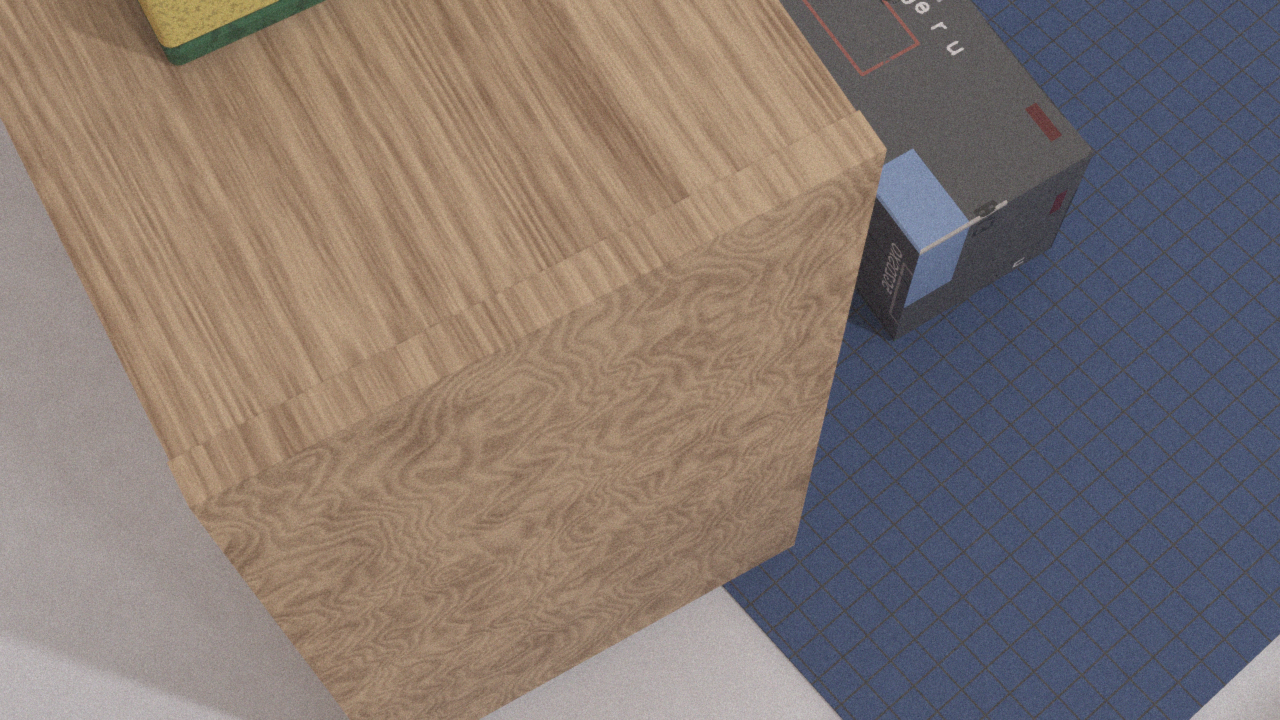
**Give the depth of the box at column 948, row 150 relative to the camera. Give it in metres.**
0.611 meters, roughly.

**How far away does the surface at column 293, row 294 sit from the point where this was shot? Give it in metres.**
It's about 0.367 meters away.

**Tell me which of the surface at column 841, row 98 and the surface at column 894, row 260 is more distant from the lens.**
My answer is the surface at column 894, row 260.

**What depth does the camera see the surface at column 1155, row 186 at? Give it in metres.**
It's 0.688 meters away.

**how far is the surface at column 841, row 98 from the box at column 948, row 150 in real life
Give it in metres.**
Close to 0.236 meters.

